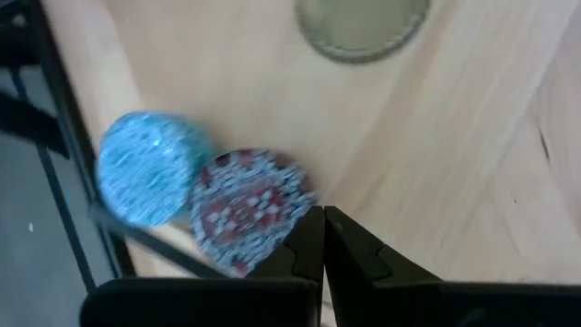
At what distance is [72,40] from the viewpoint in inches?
16.32

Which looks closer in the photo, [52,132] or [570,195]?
[570,195]

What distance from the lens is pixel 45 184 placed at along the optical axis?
44.3 centimetres

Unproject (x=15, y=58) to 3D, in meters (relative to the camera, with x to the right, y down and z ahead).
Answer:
(-0.406, -0.155, 0.442)

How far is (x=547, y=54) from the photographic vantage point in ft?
0.448

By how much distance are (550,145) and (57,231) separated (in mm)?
617

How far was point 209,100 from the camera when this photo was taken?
0.613ft

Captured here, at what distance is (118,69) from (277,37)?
0.314m

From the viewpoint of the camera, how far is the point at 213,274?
6.14 inches

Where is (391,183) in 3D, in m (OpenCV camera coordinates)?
(0.054, 0.011, 0.158)

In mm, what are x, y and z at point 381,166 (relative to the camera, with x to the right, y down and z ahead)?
(49, 2, 159)

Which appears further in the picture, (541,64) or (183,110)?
(183,110)

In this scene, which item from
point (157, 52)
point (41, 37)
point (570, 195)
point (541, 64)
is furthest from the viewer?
point (41, 37)

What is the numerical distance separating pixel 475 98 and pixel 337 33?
0.078m

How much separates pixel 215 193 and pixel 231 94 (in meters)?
0.070

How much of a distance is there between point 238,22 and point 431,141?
0.430 ft

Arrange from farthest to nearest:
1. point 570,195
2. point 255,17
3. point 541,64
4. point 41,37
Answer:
point 41,37
point 570,195
point 255,17
point 541,64

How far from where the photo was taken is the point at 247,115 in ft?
0.588

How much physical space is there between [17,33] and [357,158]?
54.6cm

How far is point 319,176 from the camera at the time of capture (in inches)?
6.58

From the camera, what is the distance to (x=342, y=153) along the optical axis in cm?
16.4

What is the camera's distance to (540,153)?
0.258 m

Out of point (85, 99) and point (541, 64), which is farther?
point (85, 99)
